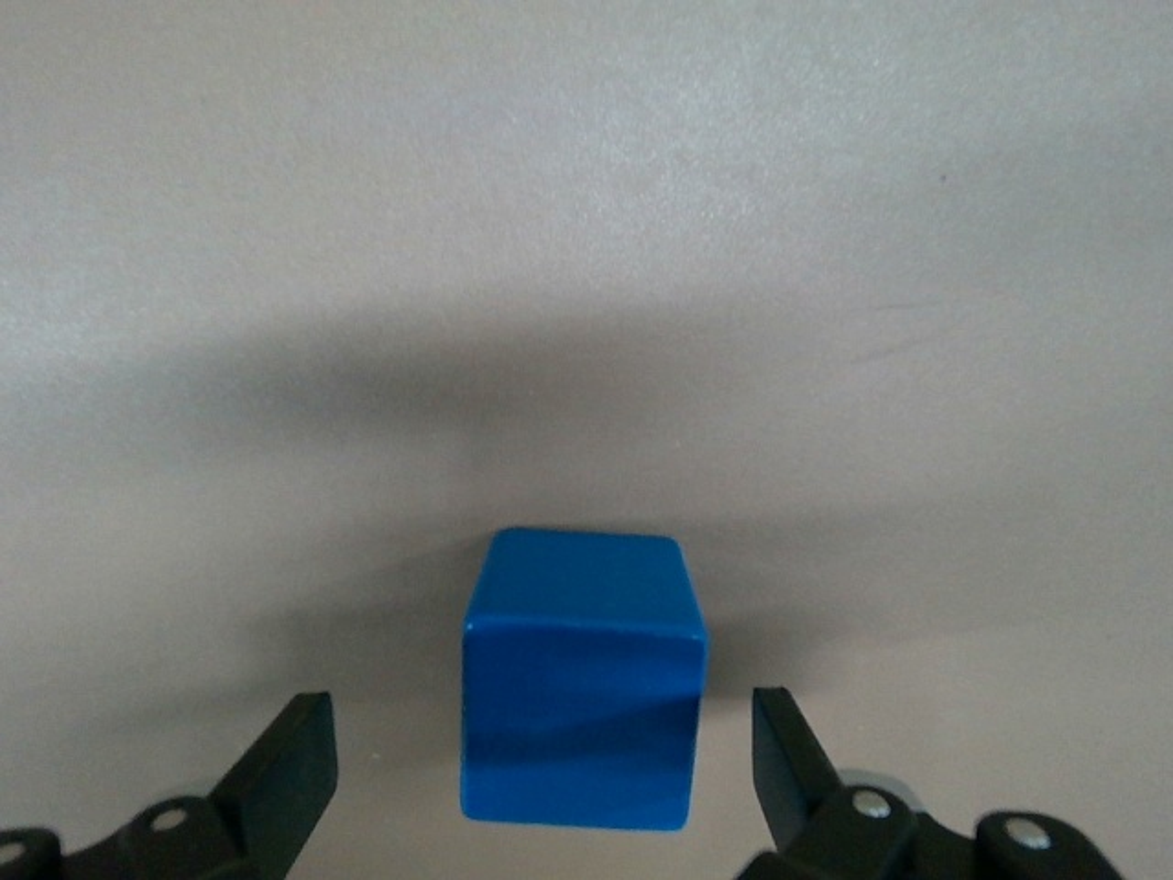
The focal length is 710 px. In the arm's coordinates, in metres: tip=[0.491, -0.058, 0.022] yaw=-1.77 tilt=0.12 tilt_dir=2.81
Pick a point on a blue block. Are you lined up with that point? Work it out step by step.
Blue block: pixel (583, 675)
Spot straight below the gripper: (544, 701)
Offset right in the picture ≈ 0.010 m
Offset up in the picture ≈ 0.018 m
Picture right, in the arm's axes = (cos(yaw), sin(yaw)) = (cos(-1.77), sin(-1.77)) = (-0.198, -0.980)
Picture up, in the arm's axes = (-sin(yaw), cos(yaw)) = (0.980, -0.198)
Move = offset right × picture right + offset up × picture up = 0.010 × (-0.198, -0.980) + 0.018 × (0.980, -0.198) = (0.016, -0.013) m
New position = tip + move = (0.491, -0.058) + (0.016, -0.013) = (0.507, -0.071) m
Length of the move = √(0.016² + (-0.013)²) = 0.021 m
Lined up (within 0.02 m)? 0.021 ≥ 0.02, so no
